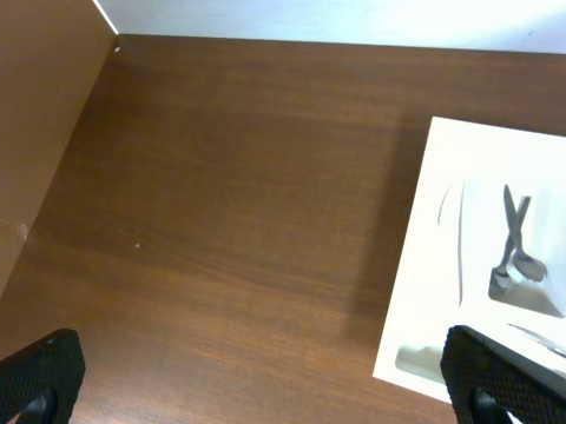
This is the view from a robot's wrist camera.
Q1. How far is the surface at (33,253) from the surface at (101,66), in inches? Just the number.
A1. 14.6

Q2. Let me know the depth of the surface at (156,154). (Unit: inches) Just the number.
A2. 24.6

Q3. How far would I have to move to get from the surface at (112,167) to the surface at (156,154) in a straight line, in inches? Just the number.
A3. 3.1

Q4. How far does the surface at (162,295) lie from the point of view of this shot, in inches? Just the number.
A4. 21.2

Q5. How far is the surface at (38,403) located from the surface at (0,406), in inches? Just the number.
A5. 0.6

Q6. ok so the surface at (112,167) and the surface at (38,403), which one is further away from the camera in this shot
A6. surface at (112,167)

Q7. Looking at this photo, would you say the surface at (33,253) is nearer to the camera than the surface at (101,66)? Answer yes or no.
A7. Yes

